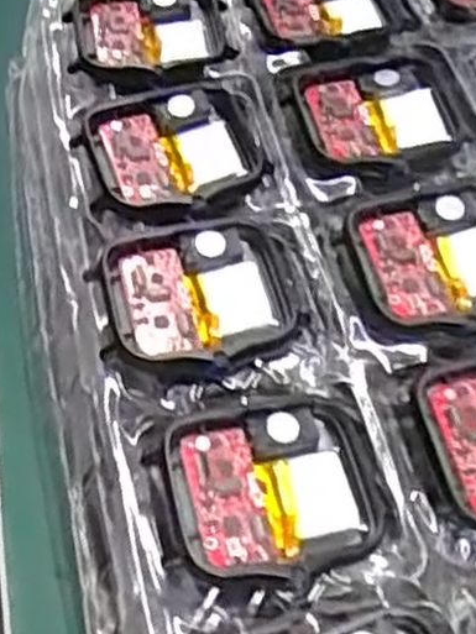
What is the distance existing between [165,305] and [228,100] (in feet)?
0.23

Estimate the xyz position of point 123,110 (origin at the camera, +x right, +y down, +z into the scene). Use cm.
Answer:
(-3.1, -5.6, 25.3)

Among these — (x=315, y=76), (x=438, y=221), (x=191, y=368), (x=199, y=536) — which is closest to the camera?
(x=199, y=536)

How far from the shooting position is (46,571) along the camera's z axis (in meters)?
0.26

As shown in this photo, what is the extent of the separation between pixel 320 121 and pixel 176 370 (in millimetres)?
88

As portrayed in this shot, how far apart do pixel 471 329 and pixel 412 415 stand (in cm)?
2.7

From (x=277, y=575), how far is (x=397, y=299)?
0.243ft

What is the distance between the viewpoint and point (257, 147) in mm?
253

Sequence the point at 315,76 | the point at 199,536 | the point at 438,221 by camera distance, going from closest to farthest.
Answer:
the point at 199,536 → the point at 438,221 → the point at 315,76

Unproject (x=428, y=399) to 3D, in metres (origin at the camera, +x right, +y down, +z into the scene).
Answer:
(0.043, 0.018, 0.214)

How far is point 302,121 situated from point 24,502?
0.432 ft

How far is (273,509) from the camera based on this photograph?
0.20 metres

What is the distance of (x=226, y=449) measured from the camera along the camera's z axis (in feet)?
0.68

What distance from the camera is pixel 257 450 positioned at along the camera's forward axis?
20.8cm

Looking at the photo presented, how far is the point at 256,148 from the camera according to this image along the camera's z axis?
253 millimetres

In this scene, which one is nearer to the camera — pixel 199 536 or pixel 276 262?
pixel 199 536

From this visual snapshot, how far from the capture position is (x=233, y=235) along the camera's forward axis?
0.23m

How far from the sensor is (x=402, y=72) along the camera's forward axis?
0.879ft

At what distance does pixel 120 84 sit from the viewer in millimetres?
261

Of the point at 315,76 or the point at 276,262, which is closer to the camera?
the point at 276,262

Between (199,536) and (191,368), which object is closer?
(199,536)

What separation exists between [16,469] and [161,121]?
10.7 centimetres

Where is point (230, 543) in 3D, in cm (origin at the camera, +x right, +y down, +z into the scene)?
(-0.2, 4.6, 19.4)
